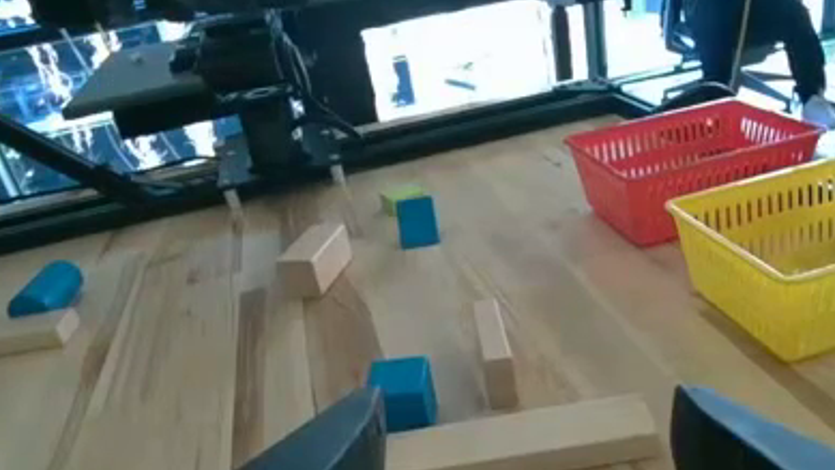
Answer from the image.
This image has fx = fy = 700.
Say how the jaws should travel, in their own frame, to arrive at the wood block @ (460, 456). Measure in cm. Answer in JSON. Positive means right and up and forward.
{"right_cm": -1.4, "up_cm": -11.8, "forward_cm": 16.7}
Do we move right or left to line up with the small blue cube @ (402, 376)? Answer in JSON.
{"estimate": "left"}
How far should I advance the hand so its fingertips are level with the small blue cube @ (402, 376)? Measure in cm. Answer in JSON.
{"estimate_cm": 20.8}
